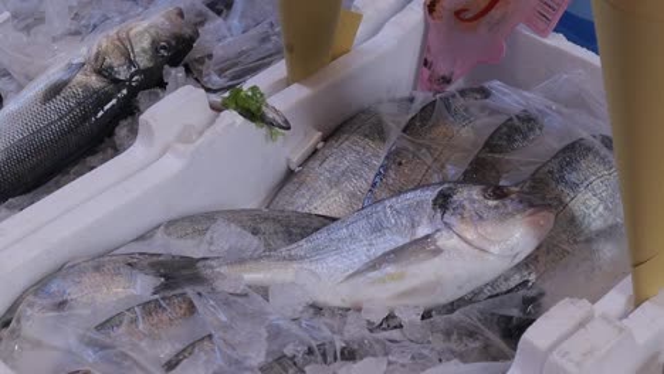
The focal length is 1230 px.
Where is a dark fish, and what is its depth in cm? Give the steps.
Location: (396, 247)
Edges: (155, 289), (552, 218)
Size in pixels = sqrt((552 - 155)^2 + (289 - 218)^2) = 403 px
Physical size: about 33.0 cm
Depth = focal length * physical size / size in pixels = 1230 * 33.0 / 403 = 100.7 cm
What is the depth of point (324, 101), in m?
1.236
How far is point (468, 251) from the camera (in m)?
0.994
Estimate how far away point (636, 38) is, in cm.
76.2
